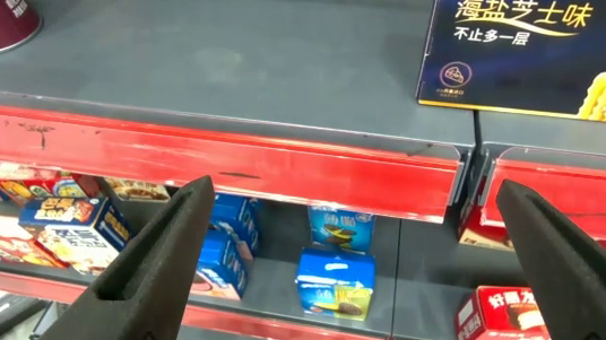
A gripper closing on the blue box at pixel column 335, row 279 needs an opening of about 97 millimetres.
The camera is separated from the blue box at pixel column 335, row 279 by 471 millimetres.
distance from the can at pixel column 6, row 18 to the blue box at pixel column 335, row 279 is roughly 390 millimetres
